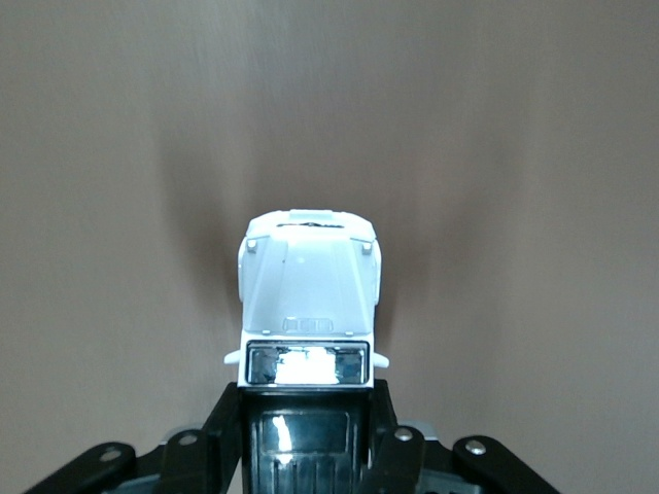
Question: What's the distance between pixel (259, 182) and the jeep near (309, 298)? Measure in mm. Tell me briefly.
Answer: Close to 53 millimeters.

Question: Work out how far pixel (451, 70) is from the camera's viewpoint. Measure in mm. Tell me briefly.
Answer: 152 millimeters, roughly.

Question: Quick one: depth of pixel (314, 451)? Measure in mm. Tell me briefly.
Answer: Approximately 133 millimeters.

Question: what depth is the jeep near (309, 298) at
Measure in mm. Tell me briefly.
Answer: Roughly 134 millimeters.

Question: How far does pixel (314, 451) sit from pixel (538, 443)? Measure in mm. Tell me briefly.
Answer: 130 millimeters

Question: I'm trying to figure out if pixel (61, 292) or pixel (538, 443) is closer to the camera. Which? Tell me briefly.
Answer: Looks like pixel (61, 292).

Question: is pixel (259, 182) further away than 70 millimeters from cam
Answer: yes

